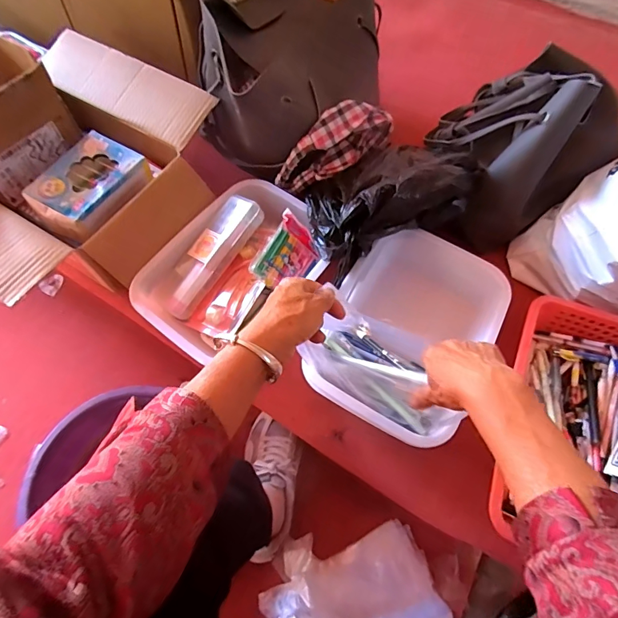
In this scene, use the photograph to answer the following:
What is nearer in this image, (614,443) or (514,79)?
(614,443)

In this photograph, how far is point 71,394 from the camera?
0.786 metres

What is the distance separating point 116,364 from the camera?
0.817 m

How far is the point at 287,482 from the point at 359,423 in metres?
0.154

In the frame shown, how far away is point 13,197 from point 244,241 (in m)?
0.368

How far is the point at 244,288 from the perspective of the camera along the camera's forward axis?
623 mm

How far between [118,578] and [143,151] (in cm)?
61.8

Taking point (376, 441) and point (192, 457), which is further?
point (376, 441)

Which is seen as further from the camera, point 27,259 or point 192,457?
point 27,259

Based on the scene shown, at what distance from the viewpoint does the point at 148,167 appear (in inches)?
25.50

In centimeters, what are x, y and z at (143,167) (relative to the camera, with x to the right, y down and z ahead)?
(-25.2, -21.5, 62.7)

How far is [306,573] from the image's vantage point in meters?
0.618

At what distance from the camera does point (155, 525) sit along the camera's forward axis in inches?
9.54

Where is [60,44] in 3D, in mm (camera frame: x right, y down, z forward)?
(-445, -472, 739)

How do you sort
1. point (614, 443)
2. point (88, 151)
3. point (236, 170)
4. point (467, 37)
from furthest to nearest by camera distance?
point (467, 37)
point (236, 170)
point (88, 151)
point (614, 443)

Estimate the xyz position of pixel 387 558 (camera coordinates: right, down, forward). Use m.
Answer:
(0.122, 0.386, 0.640)

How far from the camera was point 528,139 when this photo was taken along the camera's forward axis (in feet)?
1.880

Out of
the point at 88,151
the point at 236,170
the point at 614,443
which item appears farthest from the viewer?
the point at 236,170

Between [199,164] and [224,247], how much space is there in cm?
20.7

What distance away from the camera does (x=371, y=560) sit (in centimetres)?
63.7

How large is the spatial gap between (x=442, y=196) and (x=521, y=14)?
850 mm

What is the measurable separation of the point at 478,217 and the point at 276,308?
460 millimetres

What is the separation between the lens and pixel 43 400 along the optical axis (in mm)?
780
